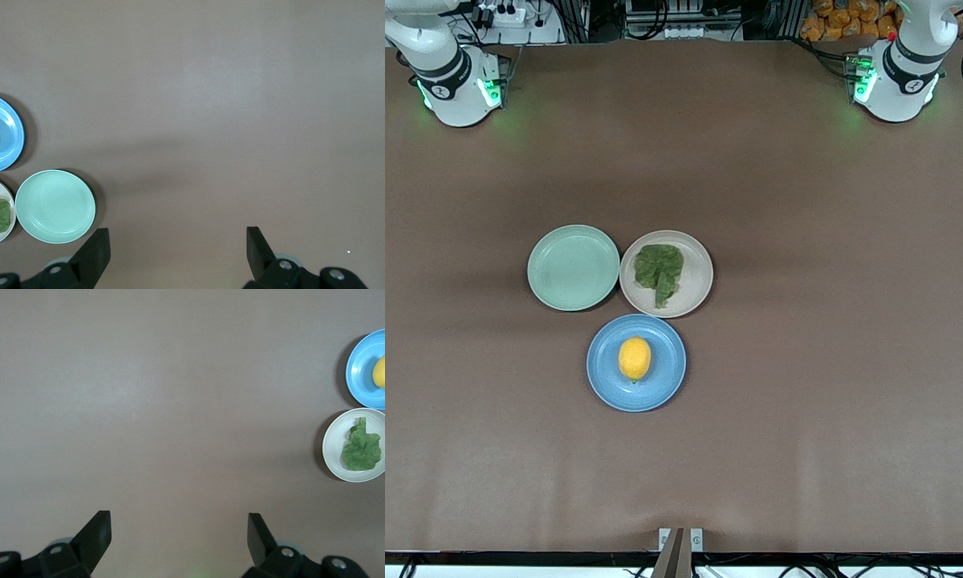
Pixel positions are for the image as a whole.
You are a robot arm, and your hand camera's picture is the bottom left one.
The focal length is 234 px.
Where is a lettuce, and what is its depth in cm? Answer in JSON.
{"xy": [361, 448], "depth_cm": 61.1}
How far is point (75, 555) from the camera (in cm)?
10.1
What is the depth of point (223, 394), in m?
0.61
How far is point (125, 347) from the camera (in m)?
0.59
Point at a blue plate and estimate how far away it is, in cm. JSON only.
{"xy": [360, 373], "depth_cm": 59.1}
